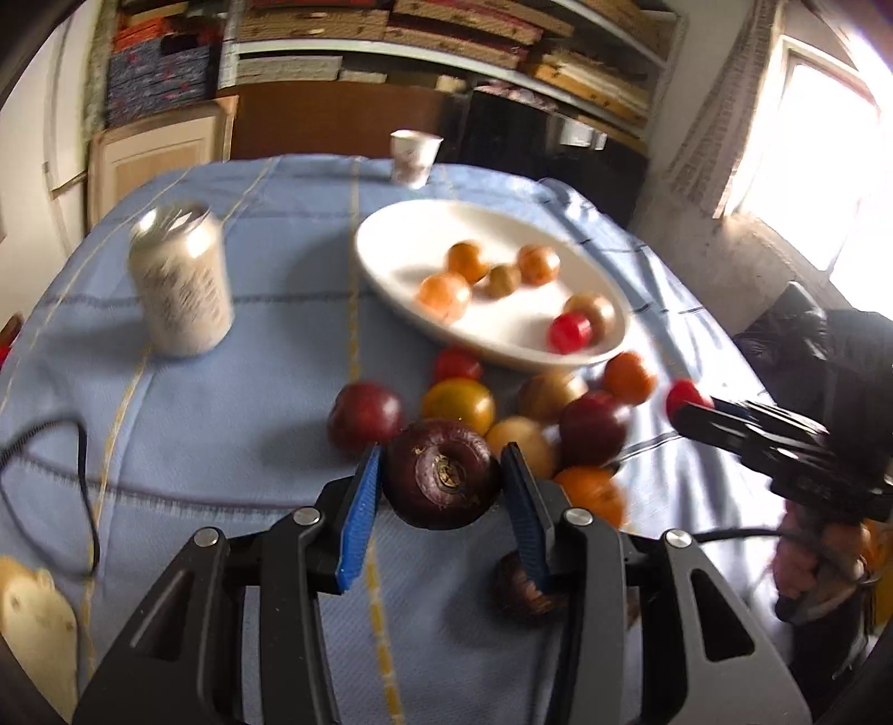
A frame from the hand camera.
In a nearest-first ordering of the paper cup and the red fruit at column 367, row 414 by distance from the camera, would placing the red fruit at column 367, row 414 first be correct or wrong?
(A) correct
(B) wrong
A
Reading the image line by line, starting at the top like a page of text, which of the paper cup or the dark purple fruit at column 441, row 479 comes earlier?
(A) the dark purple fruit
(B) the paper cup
B
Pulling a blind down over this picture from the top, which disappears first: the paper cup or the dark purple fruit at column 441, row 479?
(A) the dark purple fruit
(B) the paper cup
B
